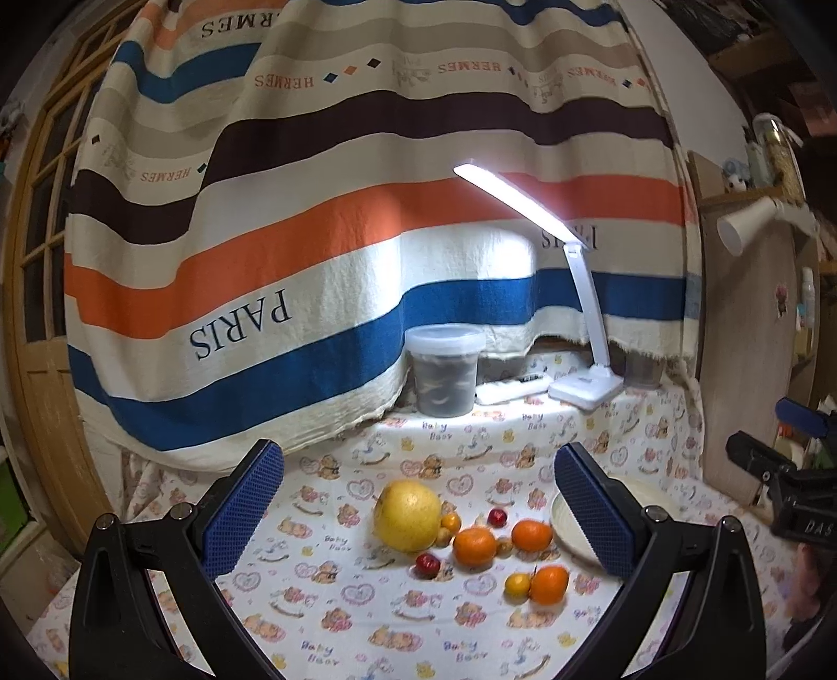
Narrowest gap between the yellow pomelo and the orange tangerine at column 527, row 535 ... 86 mm
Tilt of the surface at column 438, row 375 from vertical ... 12°
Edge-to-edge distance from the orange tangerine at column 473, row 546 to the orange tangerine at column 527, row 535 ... 25 mm
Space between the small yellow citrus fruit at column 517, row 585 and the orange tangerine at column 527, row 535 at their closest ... 49 mm
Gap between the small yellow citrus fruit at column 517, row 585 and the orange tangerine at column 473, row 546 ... 42 mm
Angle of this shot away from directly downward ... 81°
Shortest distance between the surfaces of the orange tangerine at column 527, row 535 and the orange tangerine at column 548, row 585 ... 55 mm
